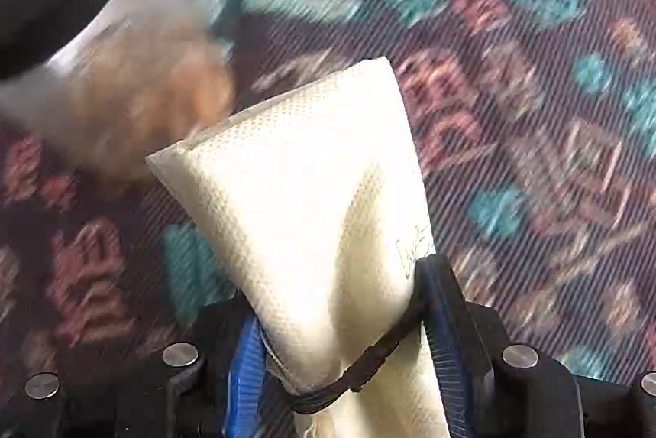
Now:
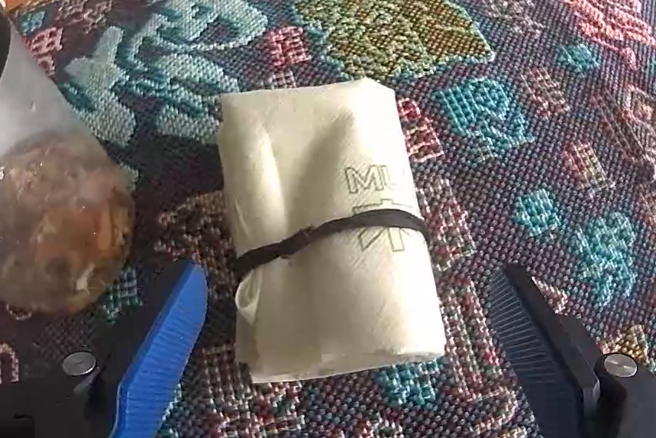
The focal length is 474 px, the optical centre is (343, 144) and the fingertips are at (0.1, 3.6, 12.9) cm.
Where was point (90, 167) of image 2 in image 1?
[189, 39]
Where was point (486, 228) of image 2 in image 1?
[550, 83]
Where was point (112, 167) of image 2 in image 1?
[209, 39]
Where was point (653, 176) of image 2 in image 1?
out of view
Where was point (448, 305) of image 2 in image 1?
[523, 146]
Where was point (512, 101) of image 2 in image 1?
out of view
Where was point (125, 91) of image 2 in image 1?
out of view
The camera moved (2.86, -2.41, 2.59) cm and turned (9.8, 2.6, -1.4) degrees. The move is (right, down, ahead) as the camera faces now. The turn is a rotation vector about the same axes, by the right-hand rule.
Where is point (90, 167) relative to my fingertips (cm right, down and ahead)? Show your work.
Same point in image 1: (189, 39)
Lens distortion: too large to triangulate
Depth by eye ≈ 15.3 cm
Right of the camera ≈ -9.1 cm
Down from the camera ≈ 0.8 cm
From the fingertips = (right, down, depth) − fingertips = (-9.1, 0.8, 15.3) − (0.1, 3.6, 12.9) = (-9.2, -2.8, 2.4) cm
Would closing now pinch that exact spot? no
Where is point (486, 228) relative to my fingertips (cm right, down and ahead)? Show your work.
Same point in image 1: (550, 83)
Lens distortion: too large to triangulate
Depth by eye ≈ 18.2 cm
Right of the camera ≈ 5.7 cm
Down from the camera ≈ 3.4 cm
From the fingertips = (right, down, depth) − fingertips = (5.7, 3.4, 18.2) − (0.1, 3.6, 12.9) = (5.6, -0.2, 5.3) cm
Would closing now pinch that exact spot? no
